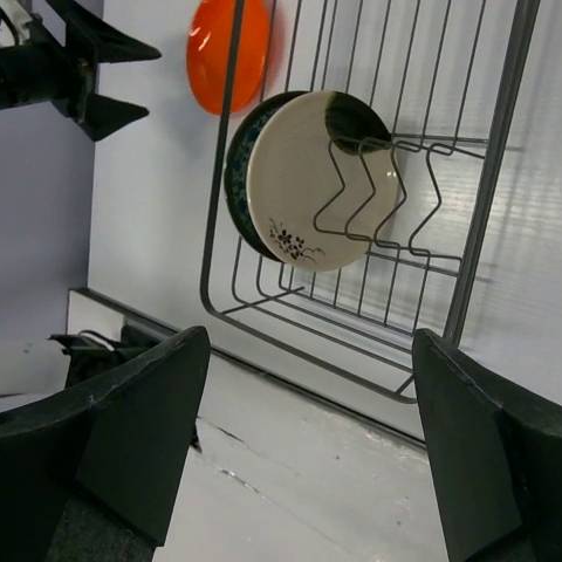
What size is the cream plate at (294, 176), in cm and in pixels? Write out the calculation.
Real size: about 14.7 cm
Edges: (304, 95), (337, 269)
Apparent size = sqrt((337 - 304)^2 + (269 - 95)^2) = 177 px
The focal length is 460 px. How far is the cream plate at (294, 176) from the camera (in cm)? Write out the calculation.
Distance from the camera = focal length * real size / apparent size = 460 * 14.7 / 177 = 38.2 cm
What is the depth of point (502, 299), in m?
0.377
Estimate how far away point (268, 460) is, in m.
0.550
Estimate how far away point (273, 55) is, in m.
0.520
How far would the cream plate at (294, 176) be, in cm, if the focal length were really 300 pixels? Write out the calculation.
Distance from the camera = focal length * real size / apparent size = 300 * 14.7 / 177 = 24.9 cm
